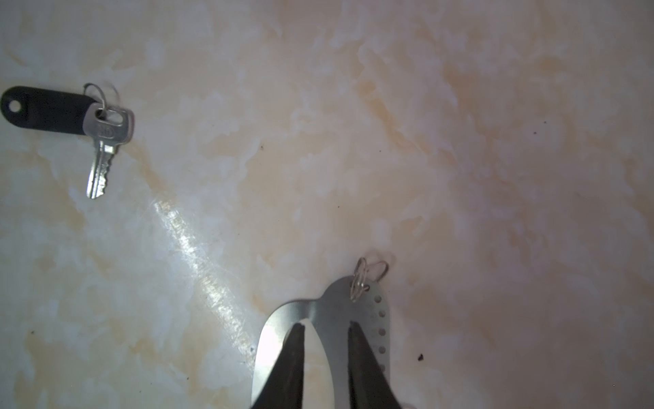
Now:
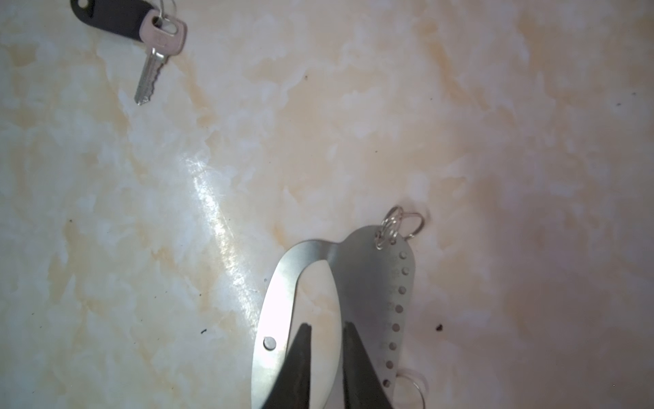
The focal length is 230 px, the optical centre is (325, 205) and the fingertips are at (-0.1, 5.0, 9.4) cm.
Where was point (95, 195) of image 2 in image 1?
[57, 299]
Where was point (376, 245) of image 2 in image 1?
[351, 296]
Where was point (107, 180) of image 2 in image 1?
[69, 282]
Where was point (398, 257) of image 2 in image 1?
[373, 302]
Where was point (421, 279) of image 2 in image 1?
[396, 317]
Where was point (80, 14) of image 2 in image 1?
[13, 119]
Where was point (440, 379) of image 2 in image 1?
[428, 403]
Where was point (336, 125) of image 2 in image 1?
[297, 188]
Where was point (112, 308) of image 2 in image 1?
out of view
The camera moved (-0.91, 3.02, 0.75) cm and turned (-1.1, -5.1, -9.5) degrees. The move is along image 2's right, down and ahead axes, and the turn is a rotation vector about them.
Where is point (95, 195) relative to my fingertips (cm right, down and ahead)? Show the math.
In image 1: (57, 299)
Lens distortion: small, but non-square pixels can throw off triangulation
Estimated depth: about 14.4 cm
Right of the camera = (x - centre x) * depth / focal length = (95 - 325) * 14.4 / 230 = -14.4 cm
Down from the camera = (y - centre y) * depth / focal length = (195 - 205) * 14.4 / 230 = -0.6 cm
From the fingertips = (right, down, depth) - fingertips = (-14.4, -0.6, 14.4) - (-0.1, 5.0, 9.4) = (-14.3, -5.6, 5.0) cm
Between the fingers? no
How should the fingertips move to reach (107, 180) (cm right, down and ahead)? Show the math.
In image 1: (69, 282)
Lens distortion: small, but non-square pixels can throw off triangulation
Estimated depth: about 14.3 cm
Right of the camera: about -13.6 cm
Down from the camera: about -1.4 cm
From the fingertips = (right, down, depth) - fingertips = (-13.6, -1.4, 14.3) - (-0.1, 5.0, 9.4) = (-13.5, -6.4, 4.9) cm
Between the fingers? no
